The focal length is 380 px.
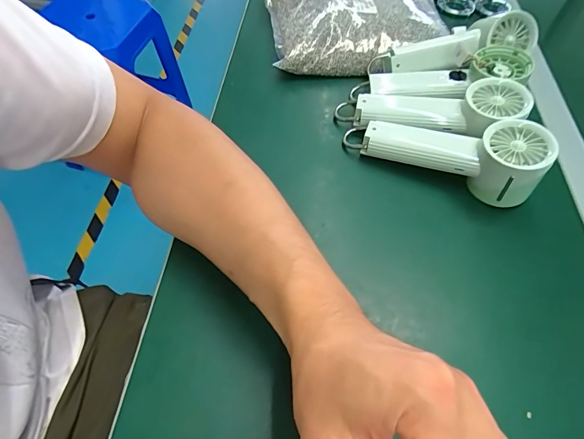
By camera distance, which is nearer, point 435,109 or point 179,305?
point 179,305

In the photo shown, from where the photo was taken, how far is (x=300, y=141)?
0.447 metres

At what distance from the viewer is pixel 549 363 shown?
32.4 cm

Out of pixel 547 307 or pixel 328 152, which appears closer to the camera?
pixel 547 307

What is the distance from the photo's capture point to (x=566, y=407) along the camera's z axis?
12.02 inches

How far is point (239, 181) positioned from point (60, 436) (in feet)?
1.039

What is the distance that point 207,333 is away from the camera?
0.299 m

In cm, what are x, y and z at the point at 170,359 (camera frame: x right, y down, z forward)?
(-9.3, 10.7, 29.0)

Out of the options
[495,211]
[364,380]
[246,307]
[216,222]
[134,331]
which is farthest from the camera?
[134,331]

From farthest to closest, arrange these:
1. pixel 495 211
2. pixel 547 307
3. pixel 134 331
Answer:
1. pixel 134 331
2. pixel 495 211
3. pixel 547 307

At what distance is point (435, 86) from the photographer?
0.434 m

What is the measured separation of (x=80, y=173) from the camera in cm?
134.8

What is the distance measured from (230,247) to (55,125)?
144mm

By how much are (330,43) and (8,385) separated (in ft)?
1.588

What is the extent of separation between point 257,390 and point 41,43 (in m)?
0.278

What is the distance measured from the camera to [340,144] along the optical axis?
42.5cm

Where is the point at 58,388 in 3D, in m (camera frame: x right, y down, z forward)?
(-0.242, 0.174, 0.393)

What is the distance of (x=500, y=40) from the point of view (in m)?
0.453

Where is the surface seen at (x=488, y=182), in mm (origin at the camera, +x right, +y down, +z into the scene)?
(190, -36, 364)

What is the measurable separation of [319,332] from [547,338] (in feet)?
0.832

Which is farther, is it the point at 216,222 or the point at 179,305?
the point at 179,305

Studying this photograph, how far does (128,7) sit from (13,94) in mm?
1265

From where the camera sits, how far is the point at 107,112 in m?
0.280
